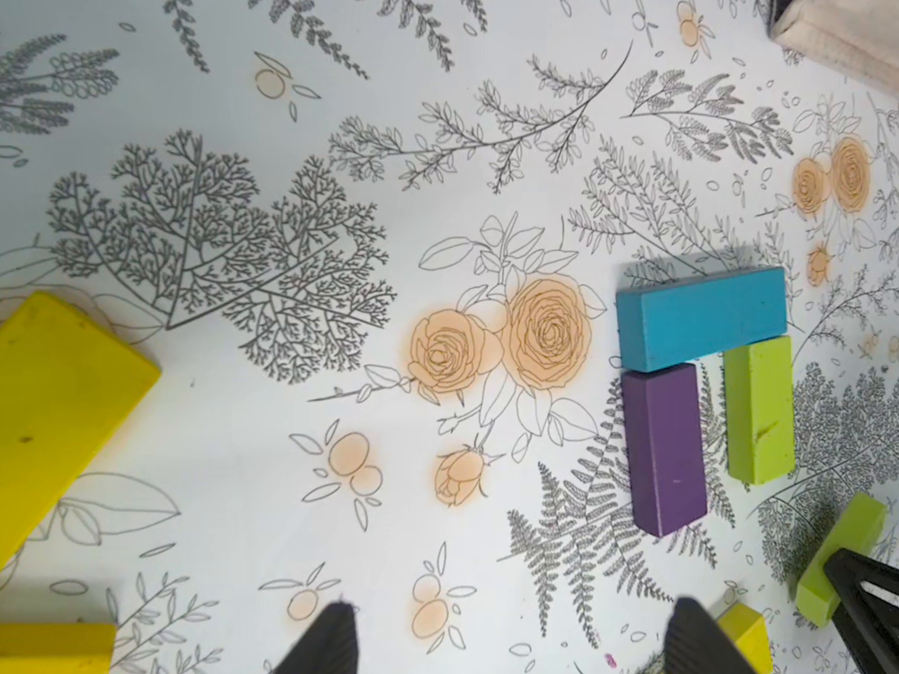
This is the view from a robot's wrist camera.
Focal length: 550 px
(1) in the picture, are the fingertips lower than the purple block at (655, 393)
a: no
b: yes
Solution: b
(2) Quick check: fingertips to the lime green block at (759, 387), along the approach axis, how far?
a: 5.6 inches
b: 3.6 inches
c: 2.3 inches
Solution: a
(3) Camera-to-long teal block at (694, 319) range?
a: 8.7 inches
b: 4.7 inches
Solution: a
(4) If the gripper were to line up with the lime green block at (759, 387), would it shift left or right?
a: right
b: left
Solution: a
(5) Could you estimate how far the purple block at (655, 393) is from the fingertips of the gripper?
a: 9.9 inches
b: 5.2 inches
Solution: b
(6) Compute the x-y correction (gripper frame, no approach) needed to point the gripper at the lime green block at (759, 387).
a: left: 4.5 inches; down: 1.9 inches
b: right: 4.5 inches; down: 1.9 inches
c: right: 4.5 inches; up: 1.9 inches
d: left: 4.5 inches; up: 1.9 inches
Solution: b
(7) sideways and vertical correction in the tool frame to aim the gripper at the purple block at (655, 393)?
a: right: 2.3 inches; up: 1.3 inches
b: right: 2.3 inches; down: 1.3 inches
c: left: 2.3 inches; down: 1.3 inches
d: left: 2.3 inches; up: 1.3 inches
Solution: b
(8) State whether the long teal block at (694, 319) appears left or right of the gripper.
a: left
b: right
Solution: b
